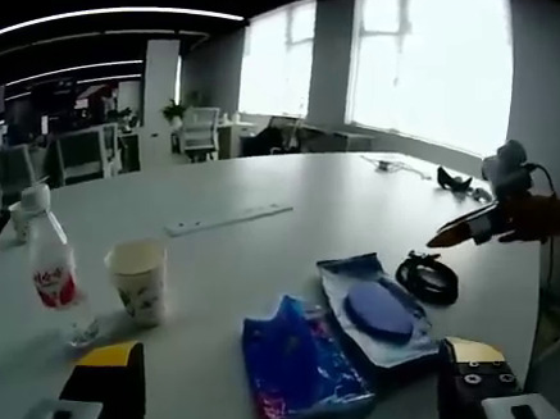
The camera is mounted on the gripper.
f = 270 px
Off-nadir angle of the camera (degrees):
69
